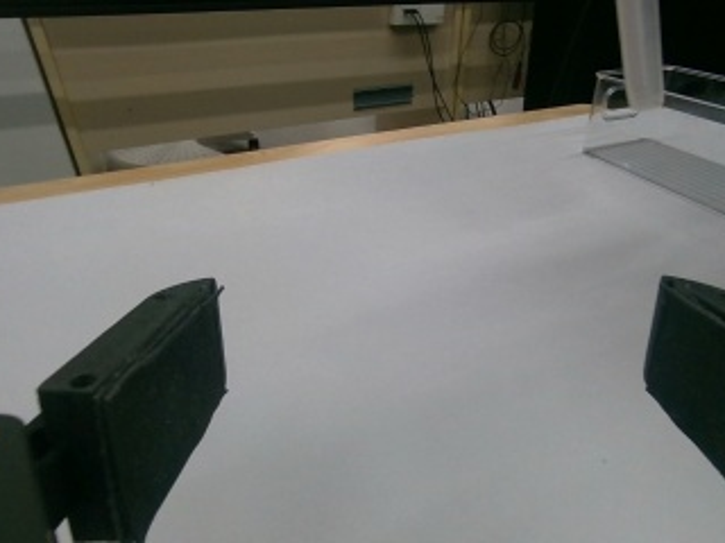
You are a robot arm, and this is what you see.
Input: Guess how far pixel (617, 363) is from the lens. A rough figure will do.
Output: Roughly 0.23 m
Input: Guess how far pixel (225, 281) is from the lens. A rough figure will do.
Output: Roughly 0.29 m
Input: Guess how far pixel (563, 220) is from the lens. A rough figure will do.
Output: Roughly 0.35 m
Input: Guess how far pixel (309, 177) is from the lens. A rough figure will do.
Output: Roughly 0.42 m
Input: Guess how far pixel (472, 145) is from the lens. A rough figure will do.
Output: Roughly 0.49 m
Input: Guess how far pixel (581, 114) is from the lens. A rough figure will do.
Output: Roughly 0.58 m
